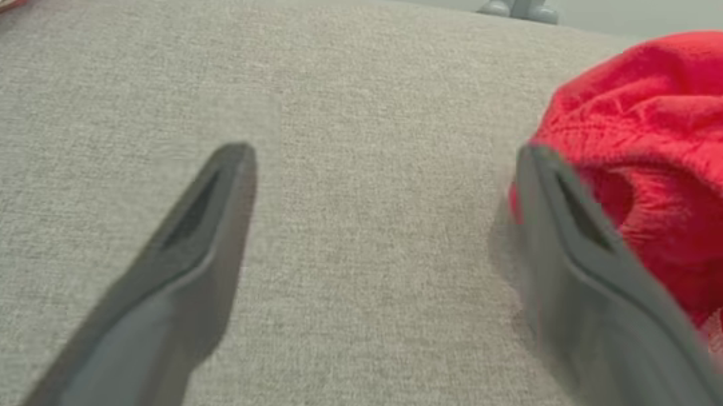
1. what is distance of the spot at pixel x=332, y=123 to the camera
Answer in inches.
11.6 inches.
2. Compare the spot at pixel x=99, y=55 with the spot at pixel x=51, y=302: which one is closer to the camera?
The spot at pixel x=51, y=302.
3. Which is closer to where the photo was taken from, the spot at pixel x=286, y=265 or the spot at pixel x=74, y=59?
The spot at pixel x=286, y=265.
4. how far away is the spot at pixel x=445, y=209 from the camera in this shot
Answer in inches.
10.4 inches.
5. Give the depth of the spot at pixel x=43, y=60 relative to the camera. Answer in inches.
11.5 inches.
